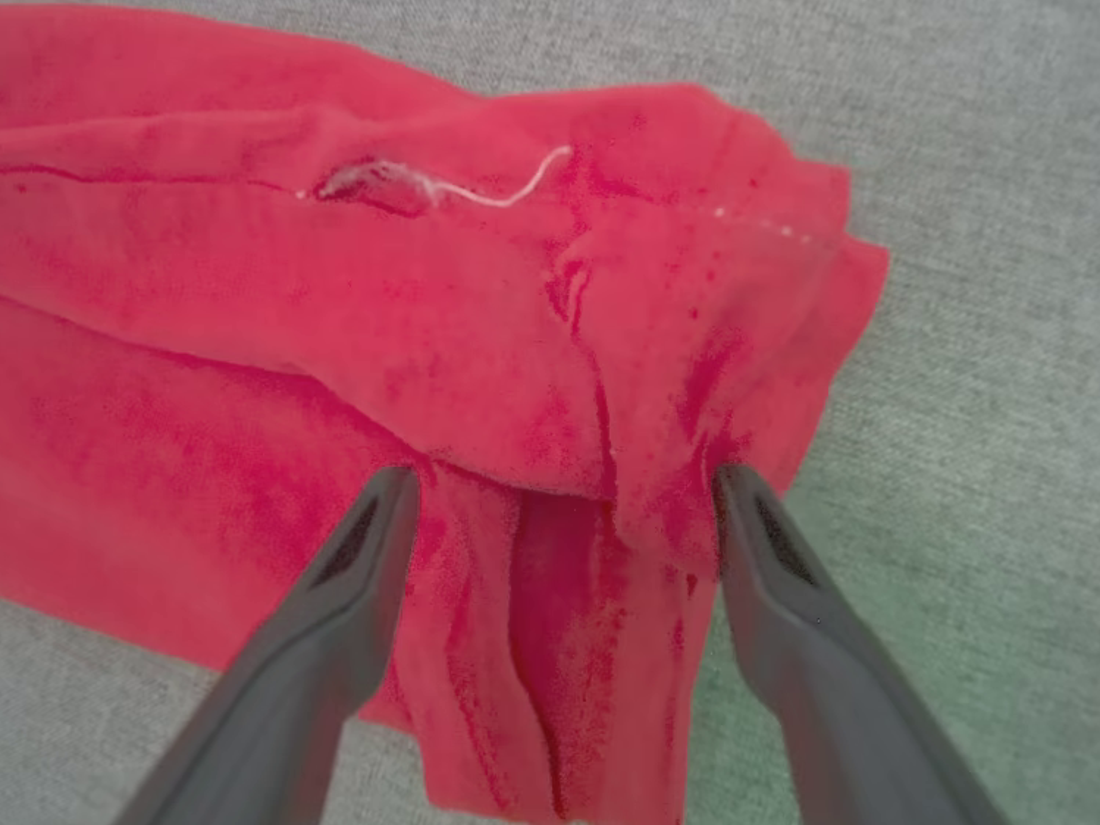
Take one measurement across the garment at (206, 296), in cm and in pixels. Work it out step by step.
Physical span ≈ 12.6 cm
Opposite edges: (134, 641), (262, 31)
Span in pixels = √((262 − 134)² + (641 − 31)²) = 623 px
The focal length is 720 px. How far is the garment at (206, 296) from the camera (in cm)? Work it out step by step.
Distance = focal length × physical span ÷ span in pixels = 720 × 12.6 ÷ 623 = 14.6 cm
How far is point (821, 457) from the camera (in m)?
0.121
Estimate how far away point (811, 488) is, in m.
0.120
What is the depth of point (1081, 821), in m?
0.106
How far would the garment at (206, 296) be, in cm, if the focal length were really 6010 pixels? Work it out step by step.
Distance = focal length × physical span ÷ span in pixels = 6010 × 12.6 ÷ 623 = 121.6 cm
